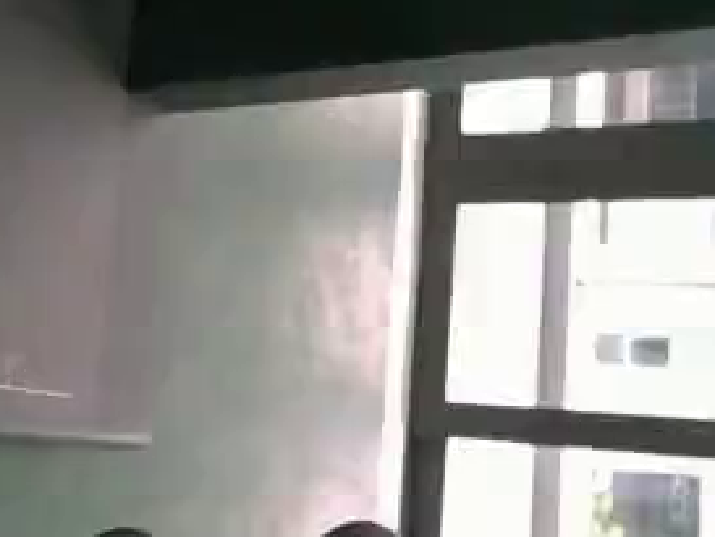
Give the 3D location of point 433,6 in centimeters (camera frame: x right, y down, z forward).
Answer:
(2.4, -9.1, 40.2)

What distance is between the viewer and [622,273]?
2.59m

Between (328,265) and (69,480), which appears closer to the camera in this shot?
(69,480)

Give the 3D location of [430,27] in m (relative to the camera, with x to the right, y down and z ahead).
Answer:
(0.024, -0.083, 0.402)

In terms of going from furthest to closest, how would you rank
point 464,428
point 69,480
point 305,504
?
point 464,428 → point 305,504 → point 69,480

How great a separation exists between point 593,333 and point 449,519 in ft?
1.67

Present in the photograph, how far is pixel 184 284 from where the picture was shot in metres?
0.52

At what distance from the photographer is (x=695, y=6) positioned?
1.208 feet

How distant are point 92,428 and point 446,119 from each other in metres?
2.25

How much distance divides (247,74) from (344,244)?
0.987 feet

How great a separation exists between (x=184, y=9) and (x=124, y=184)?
7.5cm

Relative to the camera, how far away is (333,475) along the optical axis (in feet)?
2.38

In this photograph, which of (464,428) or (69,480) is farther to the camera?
(464,428)

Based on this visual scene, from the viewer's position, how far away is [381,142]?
78.9cm

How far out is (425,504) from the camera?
253.6 cm

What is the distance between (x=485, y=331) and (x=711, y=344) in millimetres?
457

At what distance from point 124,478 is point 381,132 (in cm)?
36.3

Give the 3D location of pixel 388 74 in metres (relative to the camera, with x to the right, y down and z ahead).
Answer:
(0.010, -0.070, 0.420)

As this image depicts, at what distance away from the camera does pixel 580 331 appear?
8.496 ft

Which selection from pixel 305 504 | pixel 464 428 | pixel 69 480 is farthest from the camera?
pixel 464 428

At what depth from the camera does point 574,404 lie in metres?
2.56

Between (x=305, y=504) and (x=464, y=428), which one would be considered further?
(x=464, y=428)

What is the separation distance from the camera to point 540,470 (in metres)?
2.55
